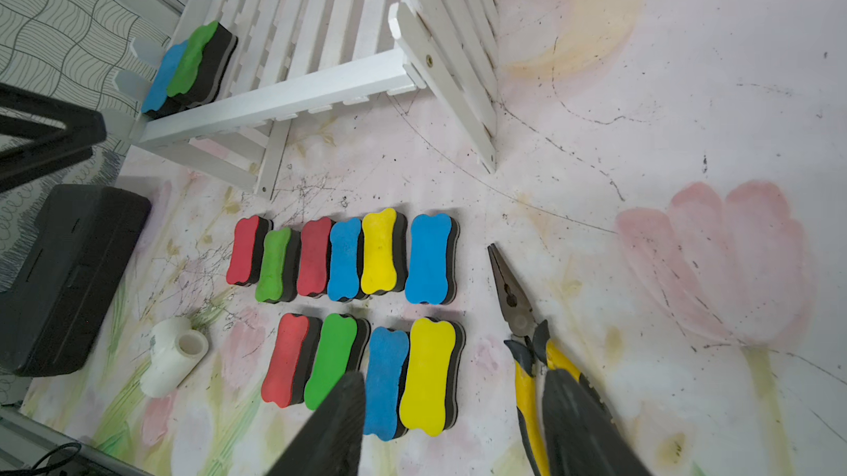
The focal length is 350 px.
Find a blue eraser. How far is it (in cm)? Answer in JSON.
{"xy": [390, 343], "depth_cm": 28.0}
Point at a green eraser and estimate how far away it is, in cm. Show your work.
Location: (186, 72)
Opposite edges: (176, 95), (207, 24)
Apparent size = √((207 − 176)² + (95 − 24)²) = 77 px
Actual size ≈ 6.7 cm
Distance = focal length × actual size / apparent size = 350 × 6.7 / 77 = 30.5 cm
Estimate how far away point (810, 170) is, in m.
0.222
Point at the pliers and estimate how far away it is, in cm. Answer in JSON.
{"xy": [533, 345], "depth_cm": 24.2}
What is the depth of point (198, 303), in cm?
42.0
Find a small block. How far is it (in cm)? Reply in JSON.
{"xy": [252, 228], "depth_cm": 39.4}
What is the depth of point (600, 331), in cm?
24.0
